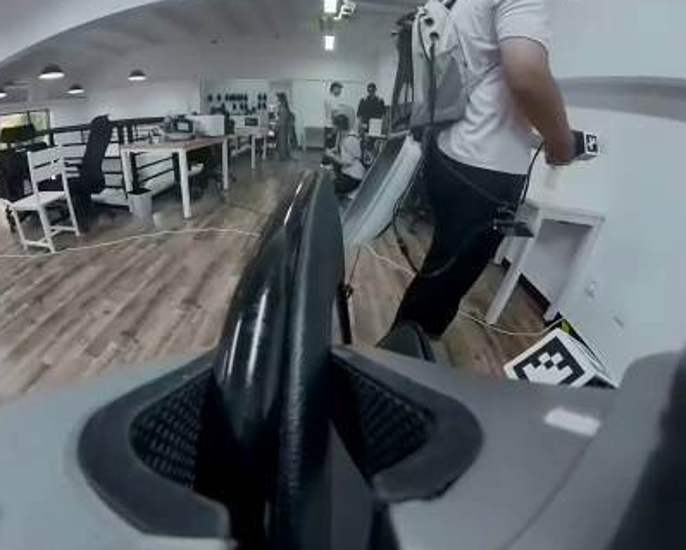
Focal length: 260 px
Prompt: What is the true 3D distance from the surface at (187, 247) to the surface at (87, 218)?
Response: 152.5 cm.

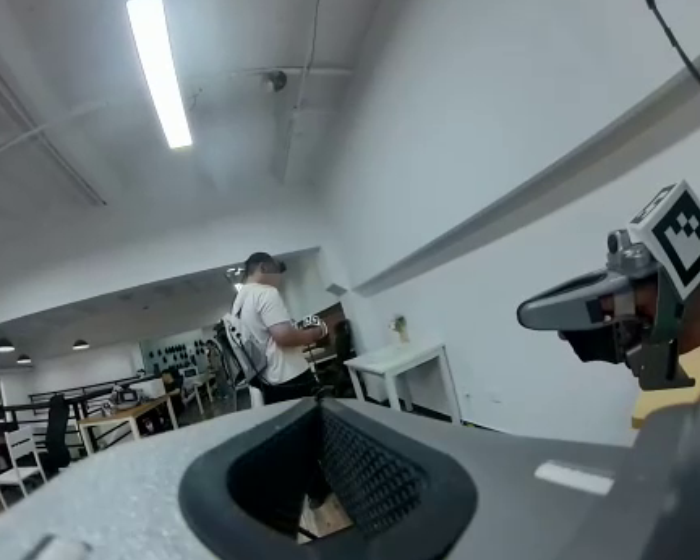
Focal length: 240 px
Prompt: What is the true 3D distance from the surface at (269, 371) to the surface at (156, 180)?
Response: 305.3 cm.

